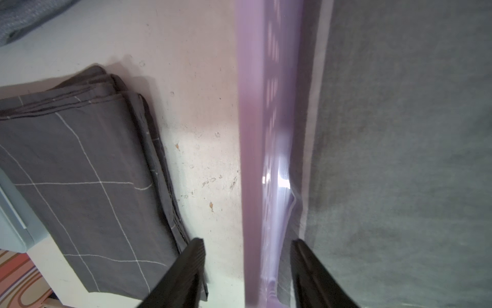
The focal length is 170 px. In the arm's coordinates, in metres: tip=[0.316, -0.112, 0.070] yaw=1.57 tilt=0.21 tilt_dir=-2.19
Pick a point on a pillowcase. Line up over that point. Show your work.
Pillowcase: pixel (399, 159)
Spot straight below the gripper: (257, 188)
Offset right in the image ≈ 0.076 m
Offset up in the image ≈ 0.046 m
Image right, in the arm's axes = (cos(yaw), sin(yaw)) = (cos(1.57), sin(1.57)) = (0.001, 1.000)
Image up, in the arm's axes = (-sin(yaw), cos(yaw)) = (-1.000, 0.001)
Move = offset right * image right + offset up * image up = 0.076 * (0.001, 1.000) + 0.046 * (-1.000, 0.001) = (-0.046, 0.076) m
Target = tip + move = (0.316, -0.112) + (-0.046, 0.076) = (0.270, -0.036) m
Distance to move = sqrt((-0.046)^2 + 0.076^2) = 0.089 m
Lined up already (within 0.02 m)? 0.089 >= 0.02, so no
